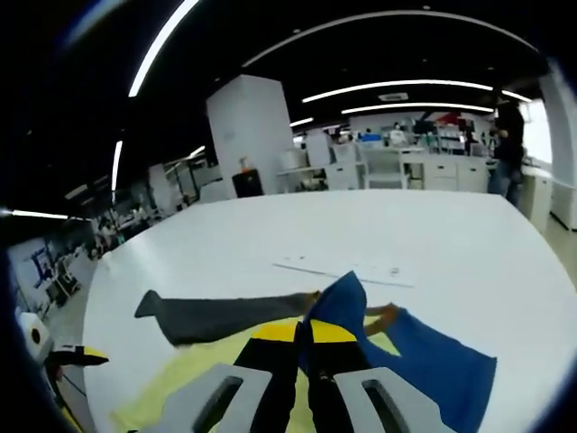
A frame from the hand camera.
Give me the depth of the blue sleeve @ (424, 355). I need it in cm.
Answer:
14.8 centimetres, roughly.
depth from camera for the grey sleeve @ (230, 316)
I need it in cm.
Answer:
Maybe 28.4 centimetres.
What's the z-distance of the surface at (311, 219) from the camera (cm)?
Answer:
About 62.5 centimetres.
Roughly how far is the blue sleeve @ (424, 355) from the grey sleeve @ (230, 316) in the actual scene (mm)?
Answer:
Straight line: 290 millimetres.
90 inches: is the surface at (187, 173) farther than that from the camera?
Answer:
yes
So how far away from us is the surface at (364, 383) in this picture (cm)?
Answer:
Maybe 5.2 centimetres.
